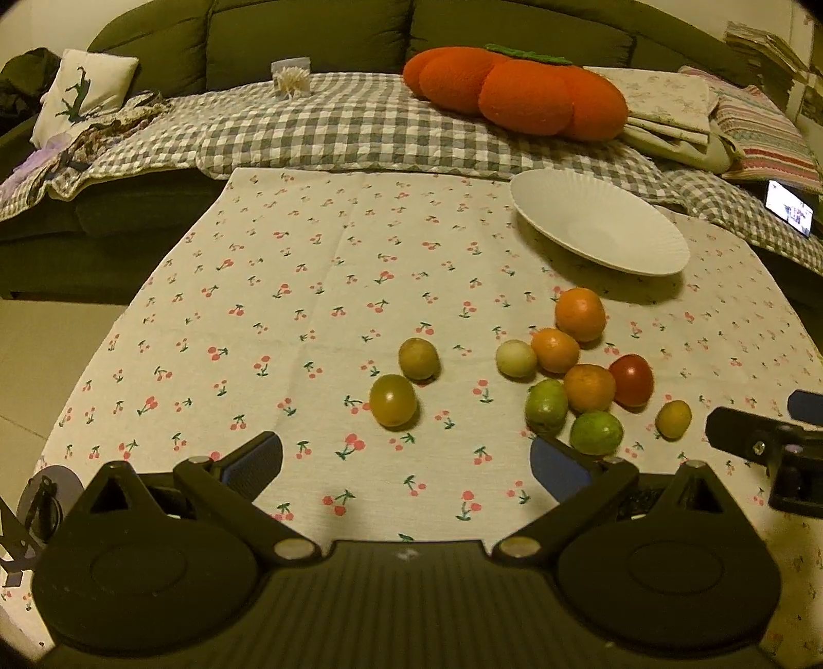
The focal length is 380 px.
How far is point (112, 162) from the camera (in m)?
0.468
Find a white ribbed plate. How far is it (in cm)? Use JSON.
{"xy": [595, 219], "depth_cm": 40.3}
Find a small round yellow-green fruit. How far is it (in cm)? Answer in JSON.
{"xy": [418, 358], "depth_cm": 24.4}
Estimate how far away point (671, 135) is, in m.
0.511
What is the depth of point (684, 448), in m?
0.214
